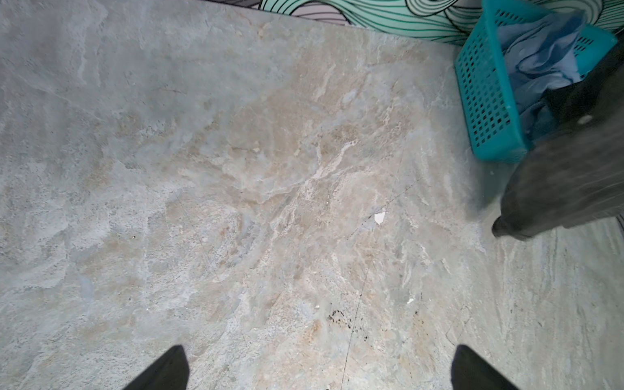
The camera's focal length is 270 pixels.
Question: Which is farther out, point x=434, y=308 or point x=217, y=378?
Answer: point x=434, y=308

Question: What depth does the camera see point x=325, y=288 at, in mm? Just the number.
Answer: 337

Question: distance camera point x=237, y=166
(in mm) Just the number.
Answer: 345

